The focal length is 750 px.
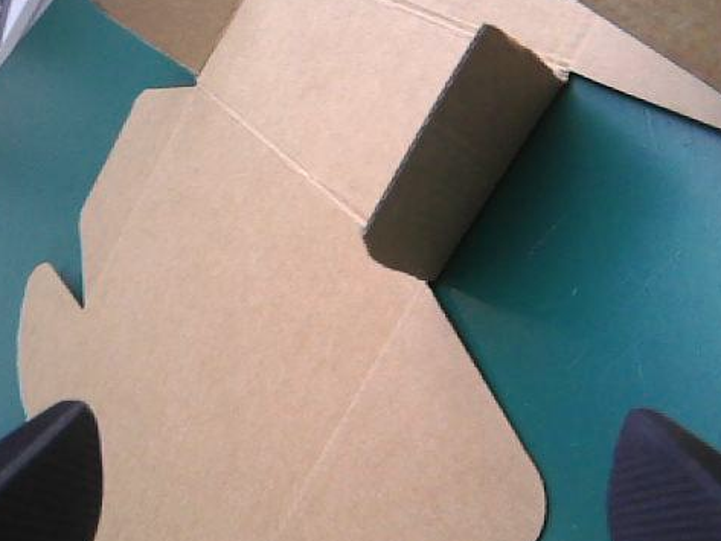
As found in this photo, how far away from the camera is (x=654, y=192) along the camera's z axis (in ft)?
0.850

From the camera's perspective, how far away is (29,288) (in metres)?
0.650

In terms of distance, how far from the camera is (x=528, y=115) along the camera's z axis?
296mm

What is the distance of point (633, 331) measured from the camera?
9.87 inches

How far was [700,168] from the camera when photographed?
0.820 ft

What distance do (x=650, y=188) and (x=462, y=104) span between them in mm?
71

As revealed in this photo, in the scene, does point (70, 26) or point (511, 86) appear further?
point (70, 26)

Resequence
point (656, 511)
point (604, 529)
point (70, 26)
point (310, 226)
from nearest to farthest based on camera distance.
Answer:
1. point (656, 511)
2. point (604, 529)
3. point (310, 226)
4. point (70, 26)

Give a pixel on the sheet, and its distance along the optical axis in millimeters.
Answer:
(261, 233), 422 millimeters

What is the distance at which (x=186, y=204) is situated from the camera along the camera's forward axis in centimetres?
49.2

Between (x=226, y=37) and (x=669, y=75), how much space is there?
1.100 ft

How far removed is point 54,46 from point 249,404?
0.621 m

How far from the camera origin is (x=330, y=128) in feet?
1.324

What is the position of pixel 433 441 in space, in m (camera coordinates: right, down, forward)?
(0.029, 0.067, 0.297)

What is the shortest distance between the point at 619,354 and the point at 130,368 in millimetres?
333

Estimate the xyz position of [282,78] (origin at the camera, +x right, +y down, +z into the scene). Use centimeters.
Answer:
(-4.7, -11.6, 45.2)

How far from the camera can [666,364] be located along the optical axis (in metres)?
0.240

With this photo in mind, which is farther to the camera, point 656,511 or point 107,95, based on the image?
point 107,95
